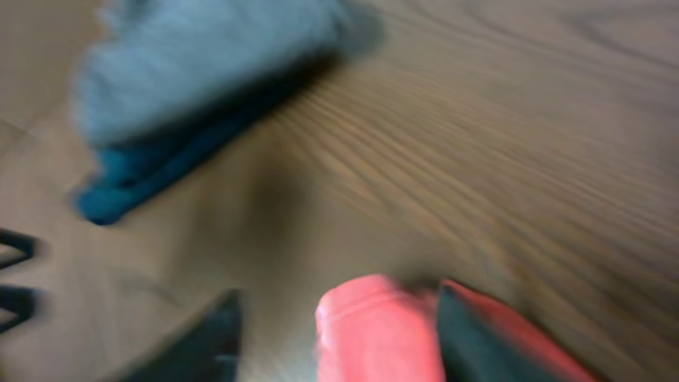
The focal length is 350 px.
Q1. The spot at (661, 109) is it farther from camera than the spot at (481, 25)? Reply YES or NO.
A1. NO.

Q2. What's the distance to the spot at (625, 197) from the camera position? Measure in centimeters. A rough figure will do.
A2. 22 centimetres.

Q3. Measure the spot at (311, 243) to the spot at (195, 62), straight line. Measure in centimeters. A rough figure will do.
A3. 21 centimetres.

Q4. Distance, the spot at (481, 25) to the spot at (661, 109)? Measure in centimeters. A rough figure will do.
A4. 17 centimetres.

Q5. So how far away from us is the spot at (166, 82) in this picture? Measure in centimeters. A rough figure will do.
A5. 33 centimetres.

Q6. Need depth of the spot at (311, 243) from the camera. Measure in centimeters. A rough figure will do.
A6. 30 centimetres.

